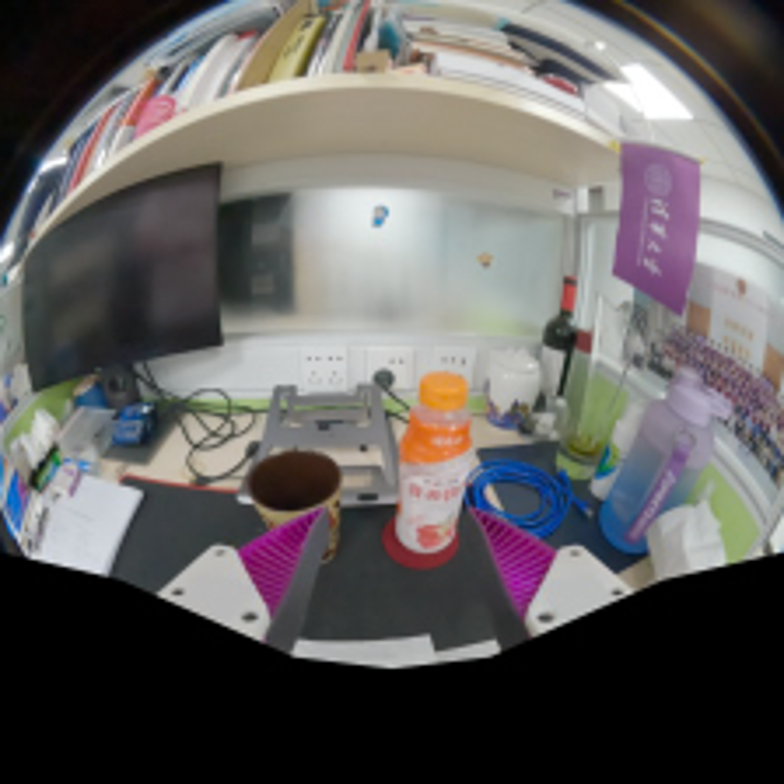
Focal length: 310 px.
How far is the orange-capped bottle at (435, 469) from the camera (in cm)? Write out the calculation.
Actual size: about 5.6 cm
Edge pixels: (401, 466), (468, 473)
Apparent size = sqrt((468 - 401)^2 + (473 - 466)^2) = 67 px
Distance from the camera = focal length * actual size / apparent size = 310 * 5.6 / 67 = 25.9 cm
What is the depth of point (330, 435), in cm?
43.4
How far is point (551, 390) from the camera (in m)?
0.516
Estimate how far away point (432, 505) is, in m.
0.258
